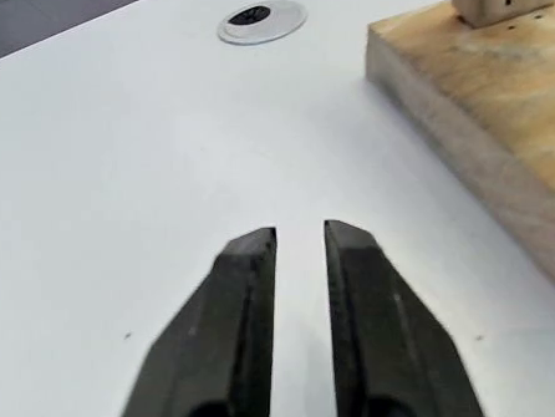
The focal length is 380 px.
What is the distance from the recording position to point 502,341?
113 millimetres

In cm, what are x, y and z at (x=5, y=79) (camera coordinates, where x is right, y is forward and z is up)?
(-22.6, 32.1, 10.7)

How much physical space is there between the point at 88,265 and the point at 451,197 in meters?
0.159

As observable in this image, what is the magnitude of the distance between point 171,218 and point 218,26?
8.06 inches

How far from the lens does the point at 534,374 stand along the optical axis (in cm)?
10.5

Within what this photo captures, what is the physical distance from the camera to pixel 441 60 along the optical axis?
0.174 m

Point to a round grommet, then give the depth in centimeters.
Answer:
[263, 20], 30.9 centimeters

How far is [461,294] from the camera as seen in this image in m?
0.126

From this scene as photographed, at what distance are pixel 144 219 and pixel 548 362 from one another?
0.165 m

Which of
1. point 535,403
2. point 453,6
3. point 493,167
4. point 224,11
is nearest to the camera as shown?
point 535,403

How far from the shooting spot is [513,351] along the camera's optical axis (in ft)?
0.362

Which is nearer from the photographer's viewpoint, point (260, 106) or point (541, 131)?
point (541, 131)

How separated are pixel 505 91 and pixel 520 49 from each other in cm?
3.3

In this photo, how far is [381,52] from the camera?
0.205 metres

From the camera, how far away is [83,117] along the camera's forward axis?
25.6cm

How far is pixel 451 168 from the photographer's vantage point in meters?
0.164

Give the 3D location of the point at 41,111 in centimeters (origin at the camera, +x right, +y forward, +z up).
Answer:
(-16.7, 27.3, 6.9)

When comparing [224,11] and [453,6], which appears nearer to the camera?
[453,6]
